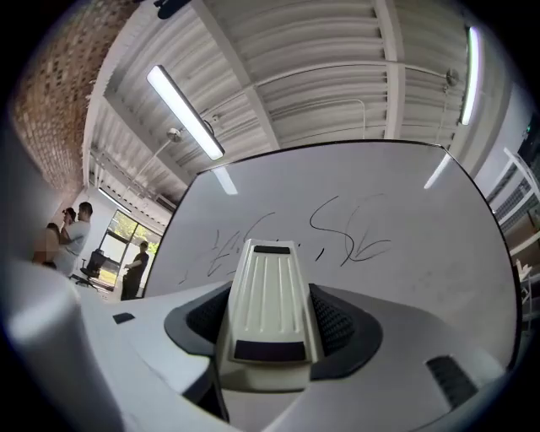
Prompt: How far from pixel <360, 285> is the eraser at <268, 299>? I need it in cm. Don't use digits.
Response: nineteen centimetres

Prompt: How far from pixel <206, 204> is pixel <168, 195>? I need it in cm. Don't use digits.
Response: three hundred three centimetres

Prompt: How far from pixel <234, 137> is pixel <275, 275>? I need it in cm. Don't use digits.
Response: one hundred eighty-eight centimetres

